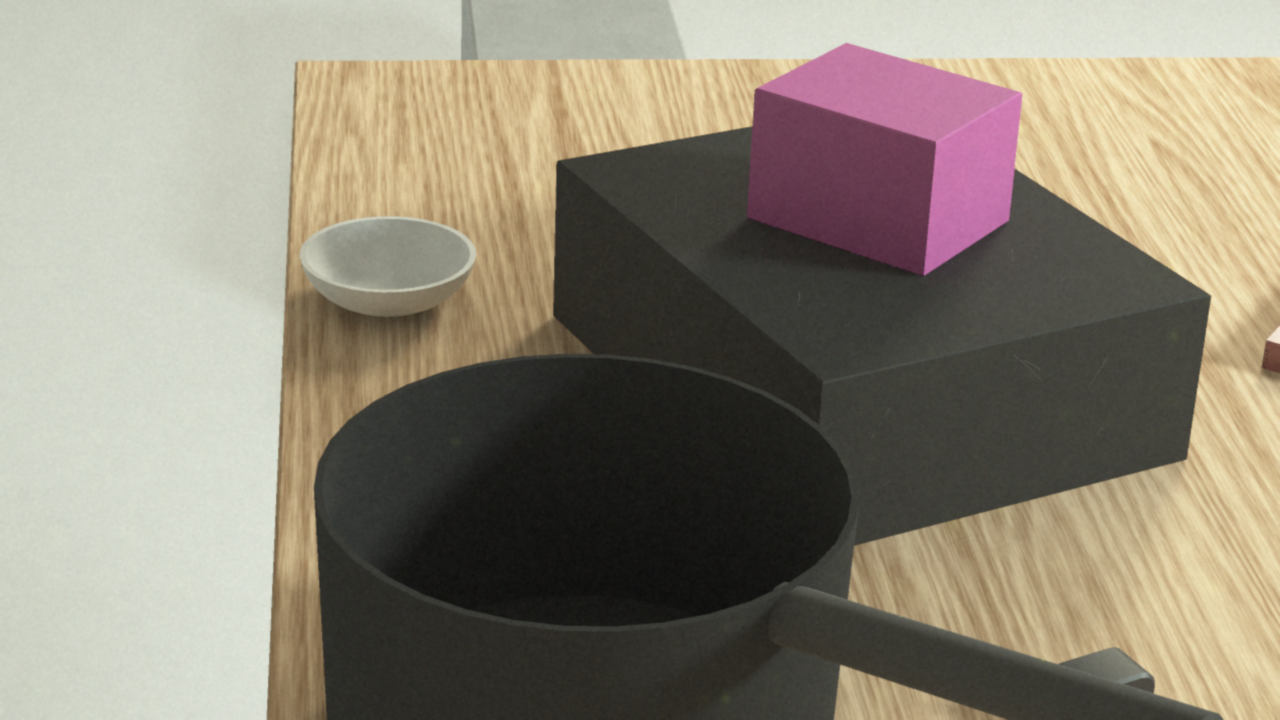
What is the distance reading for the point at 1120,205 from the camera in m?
1.494

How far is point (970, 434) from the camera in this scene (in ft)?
3.824

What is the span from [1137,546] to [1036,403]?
7.7 cm

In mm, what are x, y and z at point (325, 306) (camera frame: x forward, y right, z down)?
(1349, -160, -27)

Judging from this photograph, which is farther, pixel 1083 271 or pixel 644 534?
pixel 1083 271

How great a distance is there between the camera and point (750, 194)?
124.7 centimetres

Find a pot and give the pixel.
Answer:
[623, 543]

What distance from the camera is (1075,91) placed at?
164.4 centimetres

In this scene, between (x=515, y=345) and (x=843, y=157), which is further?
(x=515, y=345)

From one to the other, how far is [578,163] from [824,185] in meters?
0.144

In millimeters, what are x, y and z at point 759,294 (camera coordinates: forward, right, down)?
(1183, 53, -29)

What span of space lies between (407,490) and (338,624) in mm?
111

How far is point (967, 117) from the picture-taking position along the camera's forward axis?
3.938ft

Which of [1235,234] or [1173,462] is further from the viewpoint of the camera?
[1235,234]

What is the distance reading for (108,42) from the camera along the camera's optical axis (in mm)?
3934

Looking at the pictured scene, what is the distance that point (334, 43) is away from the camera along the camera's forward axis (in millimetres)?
3962

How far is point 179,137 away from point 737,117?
216.1 centimetres

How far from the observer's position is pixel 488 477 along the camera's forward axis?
3.535 ft
